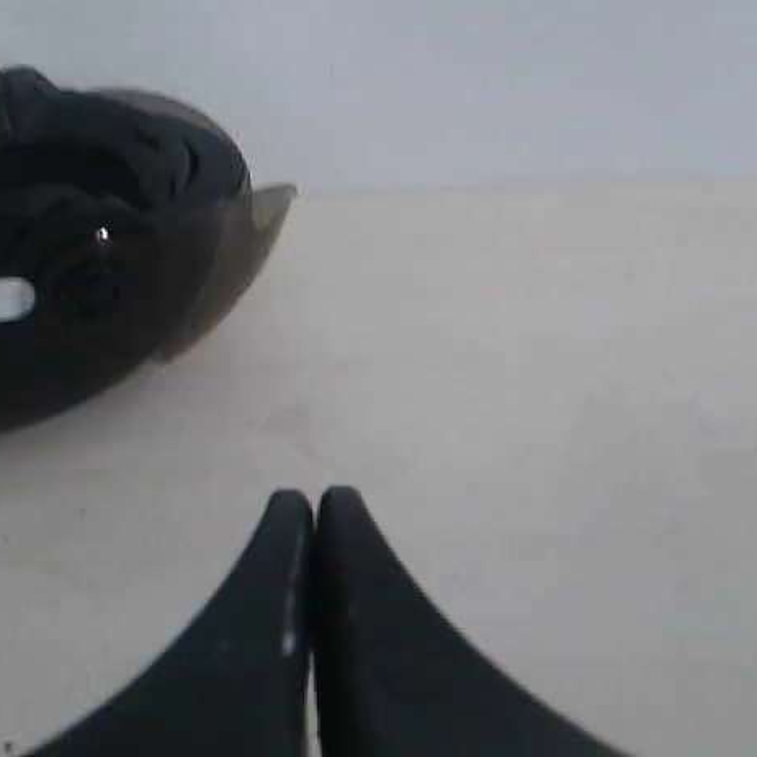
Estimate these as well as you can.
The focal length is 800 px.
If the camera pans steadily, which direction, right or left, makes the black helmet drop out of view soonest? Right.
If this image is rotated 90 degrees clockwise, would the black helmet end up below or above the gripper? Above.
